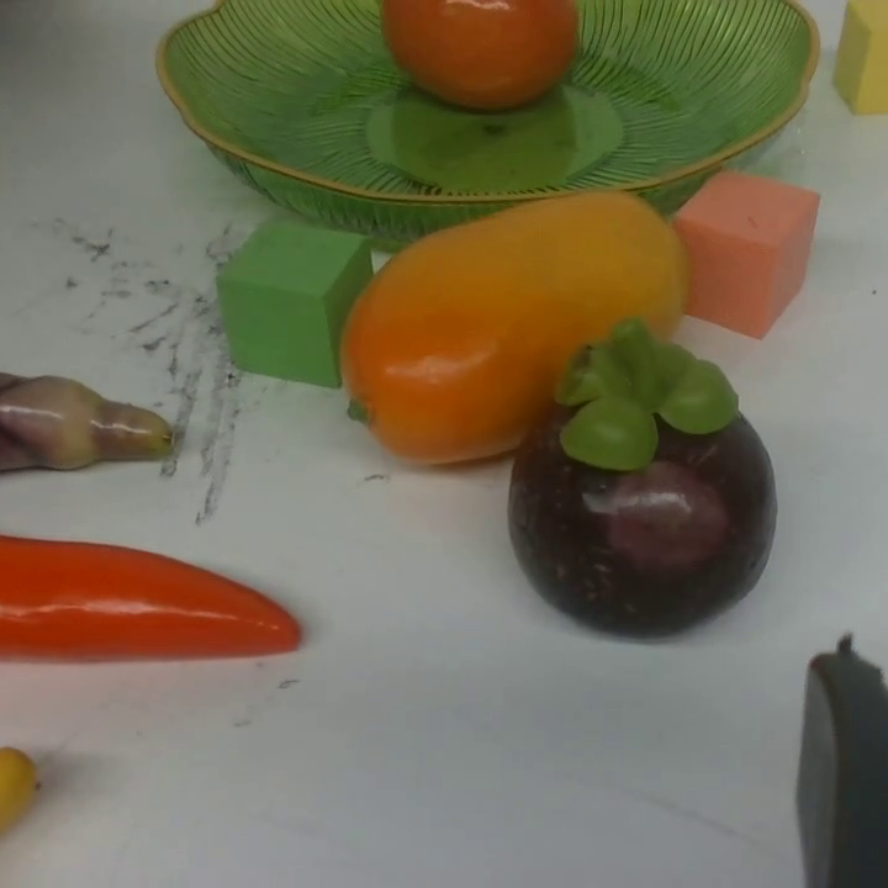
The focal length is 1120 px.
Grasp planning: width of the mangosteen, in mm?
60
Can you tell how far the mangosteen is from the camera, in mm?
237
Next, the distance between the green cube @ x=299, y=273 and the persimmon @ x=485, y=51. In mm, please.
164
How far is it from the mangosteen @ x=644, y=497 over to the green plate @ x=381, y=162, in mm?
256
